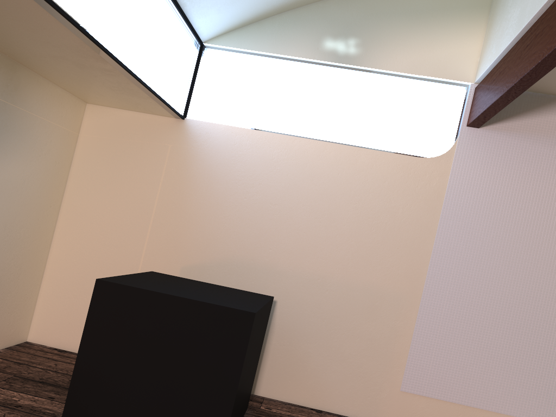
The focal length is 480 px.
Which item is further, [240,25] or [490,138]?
[240,25]

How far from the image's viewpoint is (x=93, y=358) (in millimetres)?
2529

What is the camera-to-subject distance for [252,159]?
11.9 ft

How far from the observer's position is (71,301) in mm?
3718

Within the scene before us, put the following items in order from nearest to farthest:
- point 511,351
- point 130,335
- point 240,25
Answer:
point 130,335, point 511,351, point 240,25

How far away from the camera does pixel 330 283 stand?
3509 mm

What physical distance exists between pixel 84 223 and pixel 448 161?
2773 mm

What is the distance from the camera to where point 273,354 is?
355cm

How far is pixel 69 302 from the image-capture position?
372 cm

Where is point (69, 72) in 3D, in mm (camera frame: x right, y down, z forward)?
(-1283, -957, 2965)

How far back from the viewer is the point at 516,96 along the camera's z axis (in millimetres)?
2739

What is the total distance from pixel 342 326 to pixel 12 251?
2.37m

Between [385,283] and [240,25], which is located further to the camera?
[240,25]

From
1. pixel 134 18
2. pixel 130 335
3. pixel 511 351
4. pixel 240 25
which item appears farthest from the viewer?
pixel 240 25

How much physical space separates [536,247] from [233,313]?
2243 millimetres

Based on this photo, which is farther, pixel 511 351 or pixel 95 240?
pixel 95 240

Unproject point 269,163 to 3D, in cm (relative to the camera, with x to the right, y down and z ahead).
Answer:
(-7, -48, 360)

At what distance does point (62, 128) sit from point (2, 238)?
92 cm

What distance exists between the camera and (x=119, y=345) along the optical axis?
99.0 inches

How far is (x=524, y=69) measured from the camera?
2463mm

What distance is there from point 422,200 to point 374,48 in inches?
47.0

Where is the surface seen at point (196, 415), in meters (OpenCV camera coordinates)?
(-0.42, 0.97, 2.47)

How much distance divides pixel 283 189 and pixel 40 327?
7.12 feet
